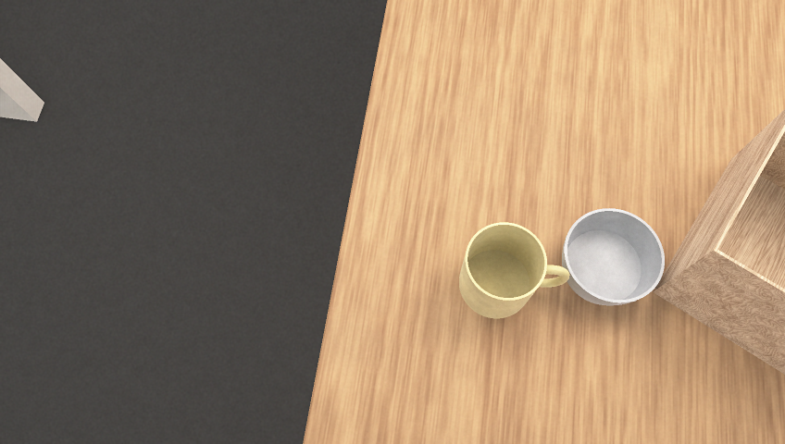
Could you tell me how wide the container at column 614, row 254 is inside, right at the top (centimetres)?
approx. 10.7 centimetres
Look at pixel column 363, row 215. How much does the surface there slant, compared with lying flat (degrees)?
approx. 0°
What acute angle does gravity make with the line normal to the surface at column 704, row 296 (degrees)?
approx. 90°
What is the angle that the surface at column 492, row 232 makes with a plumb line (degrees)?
approx. 0°
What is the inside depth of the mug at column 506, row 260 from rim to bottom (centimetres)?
approx. 8.8 centimetres
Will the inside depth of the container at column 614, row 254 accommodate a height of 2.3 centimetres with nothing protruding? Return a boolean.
true
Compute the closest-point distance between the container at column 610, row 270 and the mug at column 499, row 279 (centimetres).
approx. 0.5 centimetres
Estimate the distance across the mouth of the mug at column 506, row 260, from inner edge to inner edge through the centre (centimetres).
approx. 8.3 centimetres
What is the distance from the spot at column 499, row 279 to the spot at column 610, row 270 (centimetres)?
approx. 13.6 centimetres
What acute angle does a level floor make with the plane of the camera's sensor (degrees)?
approx. 21°
